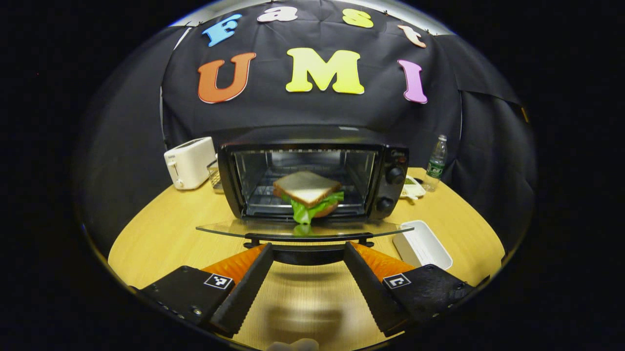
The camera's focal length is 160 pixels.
The image puts the white rectangular tray at pixel (423, 246) at a depth of 21 centimeters.
Looking through the camera, pixel (419, 111) is about 54 centimeters away.
The distance of pixel (263, 68) from the electric oven at pixel (312, 138) is about 54 centimeters.
In camera coordinates, the electric oven at pixel (312, 138) has a depth of 23 centimeters.
The distance between the lens and the white toaster at pixel (189, 162) is 36 centimeters.
